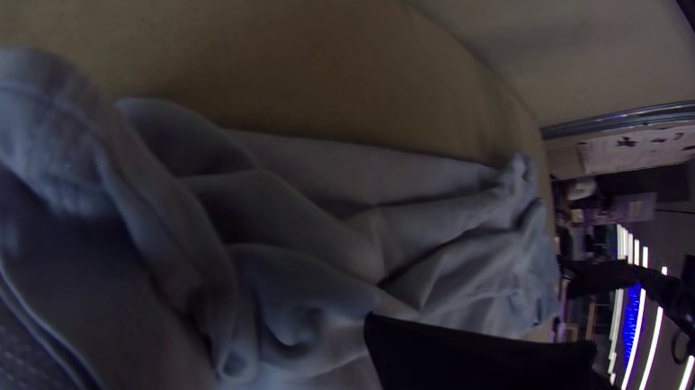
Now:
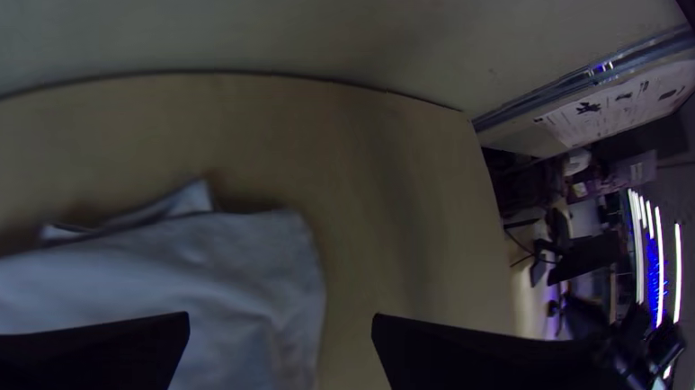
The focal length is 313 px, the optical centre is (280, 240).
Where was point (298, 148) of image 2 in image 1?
[458, 107]
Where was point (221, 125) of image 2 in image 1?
[401, 49]
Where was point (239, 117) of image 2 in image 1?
[413, 49]
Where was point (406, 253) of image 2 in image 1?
hidden
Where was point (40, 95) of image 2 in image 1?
out of view
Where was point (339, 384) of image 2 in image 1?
hidden
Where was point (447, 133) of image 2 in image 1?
[526, 135]
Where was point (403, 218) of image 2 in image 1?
hidden
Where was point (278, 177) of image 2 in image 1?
[450, 132]
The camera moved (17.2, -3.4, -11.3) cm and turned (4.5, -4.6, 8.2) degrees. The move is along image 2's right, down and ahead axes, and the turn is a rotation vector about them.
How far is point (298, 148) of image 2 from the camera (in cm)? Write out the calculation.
Match in image 1: (458, 107)
Lens distortion: too large to triangulate
Depth ≈ 38.6 cm
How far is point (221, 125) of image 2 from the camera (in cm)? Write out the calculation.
Match in image 1: (401, 49)
Lens distortion: too large to triangulate
Depth ≈ 34.5 cm
